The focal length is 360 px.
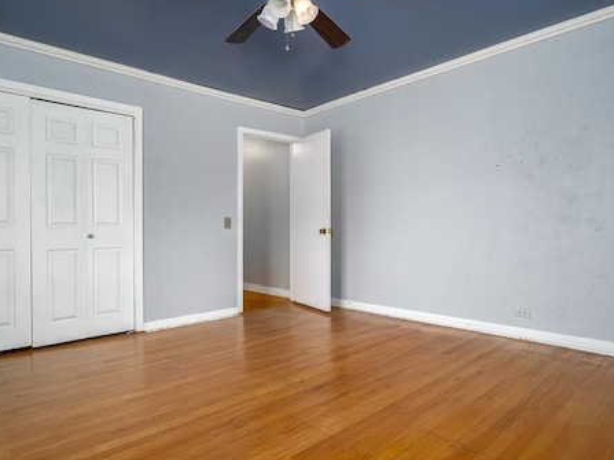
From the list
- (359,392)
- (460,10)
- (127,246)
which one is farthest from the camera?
(127,246)

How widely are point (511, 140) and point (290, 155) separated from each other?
2764mm

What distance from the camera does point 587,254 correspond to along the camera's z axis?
2.96 metres

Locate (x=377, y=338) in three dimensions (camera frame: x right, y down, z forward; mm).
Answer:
(644, 1014, 3362)

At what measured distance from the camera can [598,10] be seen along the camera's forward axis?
9.49 feet

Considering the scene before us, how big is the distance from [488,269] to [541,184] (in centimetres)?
88

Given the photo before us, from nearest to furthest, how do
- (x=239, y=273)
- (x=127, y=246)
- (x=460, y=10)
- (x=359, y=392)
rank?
(x=359, y=392), (x=460, y=10), (x=127, y=246), (x=239, y=273)

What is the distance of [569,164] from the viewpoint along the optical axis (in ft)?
10.0

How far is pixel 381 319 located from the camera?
409cm

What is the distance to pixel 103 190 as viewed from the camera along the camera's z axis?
3.45m

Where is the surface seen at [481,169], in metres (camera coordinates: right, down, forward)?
(1.67, -0.58, 3.54)

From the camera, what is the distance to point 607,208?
2874 millimetres

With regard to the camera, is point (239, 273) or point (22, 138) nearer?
point (22, 138)

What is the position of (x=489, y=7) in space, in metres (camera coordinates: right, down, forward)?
(1.36, -1.66, 2.78)

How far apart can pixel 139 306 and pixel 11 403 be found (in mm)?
1539

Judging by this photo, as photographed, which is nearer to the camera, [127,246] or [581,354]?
[581,354]

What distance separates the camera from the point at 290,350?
303 centimetres

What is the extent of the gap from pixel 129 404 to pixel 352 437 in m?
1.31

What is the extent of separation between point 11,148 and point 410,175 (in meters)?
3.78

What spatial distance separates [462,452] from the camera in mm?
1654

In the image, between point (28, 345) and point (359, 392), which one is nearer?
point (359, 392)

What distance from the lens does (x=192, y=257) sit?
13.2 feet

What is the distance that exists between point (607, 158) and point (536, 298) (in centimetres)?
125
